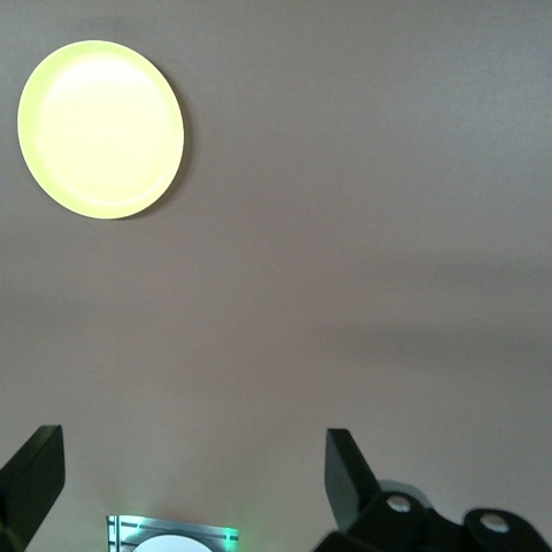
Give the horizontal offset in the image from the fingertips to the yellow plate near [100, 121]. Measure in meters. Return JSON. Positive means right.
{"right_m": -0.128}
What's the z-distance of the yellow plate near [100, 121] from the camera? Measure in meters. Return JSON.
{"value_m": 0.490}
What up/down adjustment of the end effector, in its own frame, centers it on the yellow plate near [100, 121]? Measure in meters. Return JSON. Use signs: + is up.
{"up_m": 0.194}
